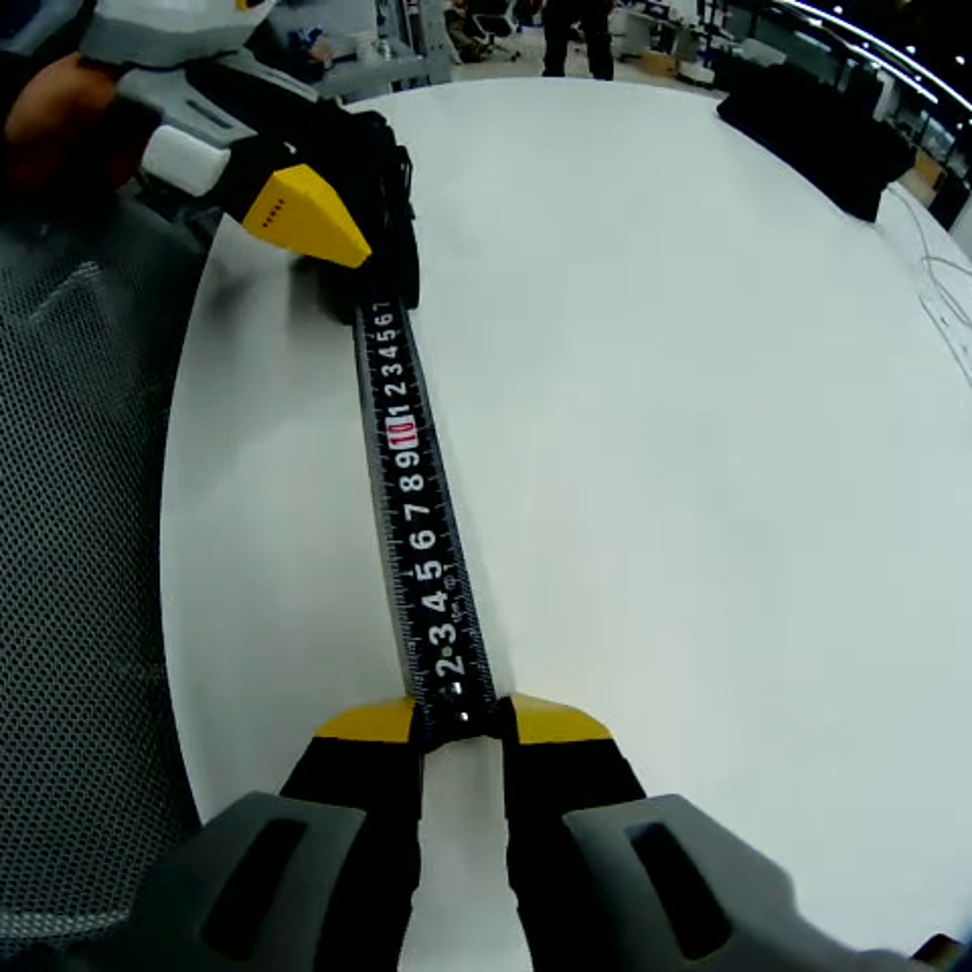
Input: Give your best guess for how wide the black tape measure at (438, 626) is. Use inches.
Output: 0.9 inches.
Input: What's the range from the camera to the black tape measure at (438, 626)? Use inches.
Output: 4.7 inches.
